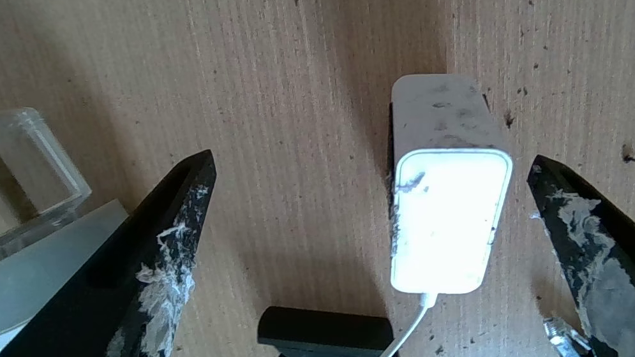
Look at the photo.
Camera distance of the spot at (598, 306)? In m, please. Answer: 0.085 m
delta depth the spot at (150, 54) vs the spot at (489, 222)? In m, please. Answer: 0.062 m
How much distance separates the camera from the spot at (324, 29)? In m, please. Answer: 0.163 m
Tell me the distance from the camera to the spot at (632, 201). In m, please. Answer: 0.163 m
What's the distance from my viewpoint to the spot at (481, 304)? In m, please. Answer: 0.189 m
Depth to the spot at (316, 274), please. In m, please. Answer: 0.197 m
How far is the spot at (150, 54) located from the spot at (481, 304)? In m, please. Answer: 0.184 m
